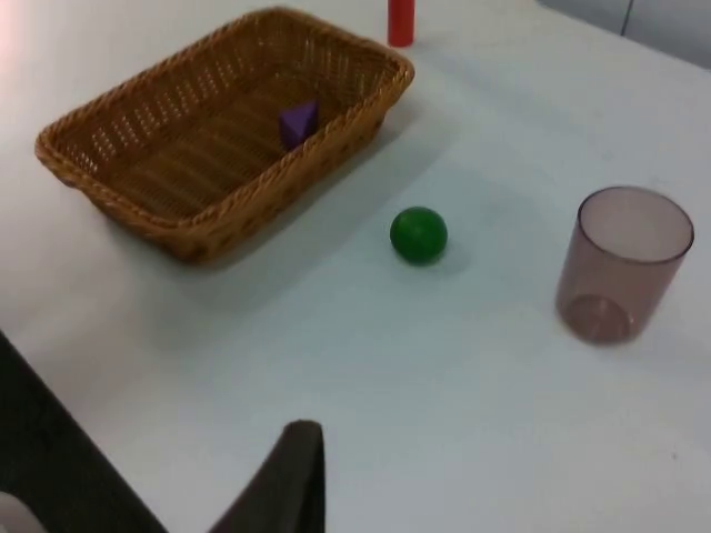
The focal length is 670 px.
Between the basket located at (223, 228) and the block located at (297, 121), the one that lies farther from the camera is the block.
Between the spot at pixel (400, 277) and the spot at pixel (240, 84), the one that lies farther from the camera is the spot at pixel (240, 84).
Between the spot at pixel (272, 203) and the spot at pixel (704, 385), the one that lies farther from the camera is the spot at pixel (272, 203).
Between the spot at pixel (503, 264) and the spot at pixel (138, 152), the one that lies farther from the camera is the spot at pixel (138, 152).
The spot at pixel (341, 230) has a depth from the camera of 561 mm.
